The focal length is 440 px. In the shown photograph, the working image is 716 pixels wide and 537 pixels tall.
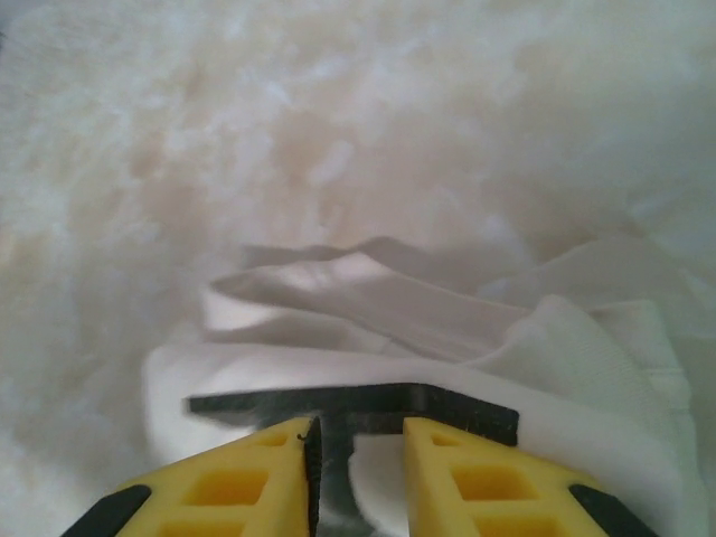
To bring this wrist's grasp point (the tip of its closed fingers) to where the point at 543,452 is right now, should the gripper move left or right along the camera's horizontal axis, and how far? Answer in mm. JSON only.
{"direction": "right", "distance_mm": 37}

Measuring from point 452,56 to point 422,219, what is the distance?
0.240 ft

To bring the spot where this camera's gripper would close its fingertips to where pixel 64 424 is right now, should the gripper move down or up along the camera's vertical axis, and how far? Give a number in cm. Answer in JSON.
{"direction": "down", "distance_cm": 5.8}

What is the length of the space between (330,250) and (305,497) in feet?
0.411

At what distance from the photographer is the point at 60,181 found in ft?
1.136

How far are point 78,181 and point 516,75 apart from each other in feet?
1.042

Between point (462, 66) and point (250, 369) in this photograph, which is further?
point (462, 66)

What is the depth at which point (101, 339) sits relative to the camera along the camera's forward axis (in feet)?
0.881

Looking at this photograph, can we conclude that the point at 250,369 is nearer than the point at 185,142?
Yes

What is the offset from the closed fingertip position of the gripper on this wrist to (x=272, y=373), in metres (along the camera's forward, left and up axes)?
(0.043, 0.027, 0.004)

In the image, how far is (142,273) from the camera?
10.31 inches

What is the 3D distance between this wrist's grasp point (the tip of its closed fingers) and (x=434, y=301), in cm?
8.1

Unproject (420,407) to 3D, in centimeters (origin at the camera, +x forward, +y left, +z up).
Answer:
(10.0, -1.4, -3.1)

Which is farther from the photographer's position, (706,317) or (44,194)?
(44,194)

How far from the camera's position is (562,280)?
0.472ft

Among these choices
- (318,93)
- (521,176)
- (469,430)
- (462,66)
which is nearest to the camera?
(469,430)

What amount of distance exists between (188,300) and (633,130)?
213 mm

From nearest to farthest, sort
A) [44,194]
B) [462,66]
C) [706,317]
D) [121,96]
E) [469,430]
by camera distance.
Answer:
[469,430] → [706,317] → [462,66] → [121,96] → [44,194]

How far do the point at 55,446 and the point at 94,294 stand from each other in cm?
9.5

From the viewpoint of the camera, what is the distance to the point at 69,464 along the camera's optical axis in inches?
10.06

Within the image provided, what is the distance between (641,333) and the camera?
12.8 cm

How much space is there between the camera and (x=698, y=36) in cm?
14.0

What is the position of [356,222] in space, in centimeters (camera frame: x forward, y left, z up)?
(19.1, 0.1, 2.2)

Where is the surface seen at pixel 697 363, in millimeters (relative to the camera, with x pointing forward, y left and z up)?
(121, -95, -25)

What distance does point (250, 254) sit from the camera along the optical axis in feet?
0.720

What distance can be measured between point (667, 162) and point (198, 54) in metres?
0.274

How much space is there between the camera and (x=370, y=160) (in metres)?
0.195
